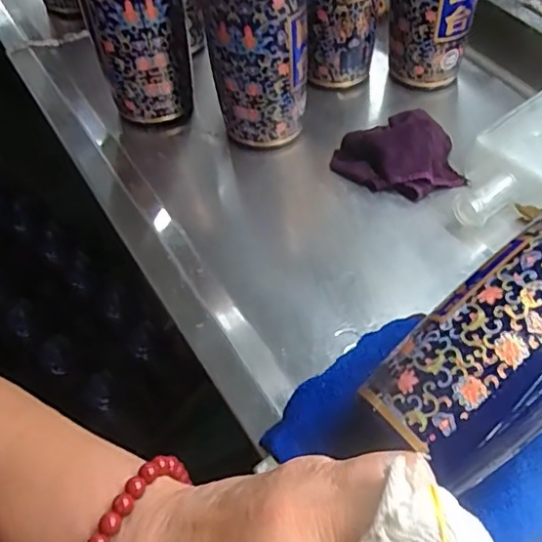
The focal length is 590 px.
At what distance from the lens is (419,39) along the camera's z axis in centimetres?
55.4

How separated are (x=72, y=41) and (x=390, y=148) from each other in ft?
1.36

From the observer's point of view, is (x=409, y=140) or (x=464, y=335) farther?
(x=409, y=140)

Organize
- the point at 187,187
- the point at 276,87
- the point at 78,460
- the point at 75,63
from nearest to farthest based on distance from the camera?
the point at 78,460, the point at 276,87, the point at 187,187, the point at 75,63

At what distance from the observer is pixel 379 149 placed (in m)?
0.49

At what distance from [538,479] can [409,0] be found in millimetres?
431

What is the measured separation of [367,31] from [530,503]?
17.59 inches

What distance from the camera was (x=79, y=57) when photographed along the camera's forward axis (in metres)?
0.71

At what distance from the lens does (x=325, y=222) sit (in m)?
0.50

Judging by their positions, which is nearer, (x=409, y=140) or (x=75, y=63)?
(x=409, y=140)

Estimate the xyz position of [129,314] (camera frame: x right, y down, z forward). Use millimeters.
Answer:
(-225, 71, 992)

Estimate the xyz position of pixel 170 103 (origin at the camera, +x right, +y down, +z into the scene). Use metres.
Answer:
(-0.092, -0.157, 0.563)

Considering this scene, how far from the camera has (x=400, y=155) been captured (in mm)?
494

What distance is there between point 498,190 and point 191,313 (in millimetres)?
259

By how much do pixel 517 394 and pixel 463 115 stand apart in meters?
0.41

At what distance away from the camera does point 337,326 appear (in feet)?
1.38

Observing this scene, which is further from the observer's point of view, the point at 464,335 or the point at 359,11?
the point at 359,11

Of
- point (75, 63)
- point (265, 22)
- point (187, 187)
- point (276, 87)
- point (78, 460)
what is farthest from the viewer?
point (75, 63)

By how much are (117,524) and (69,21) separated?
2.173 ft

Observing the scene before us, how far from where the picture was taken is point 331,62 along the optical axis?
58.2 cm

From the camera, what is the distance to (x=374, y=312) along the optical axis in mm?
428

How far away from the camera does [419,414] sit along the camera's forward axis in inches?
10.39

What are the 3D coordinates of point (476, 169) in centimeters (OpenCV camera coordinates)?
(18.4, -9.1, 50.7)
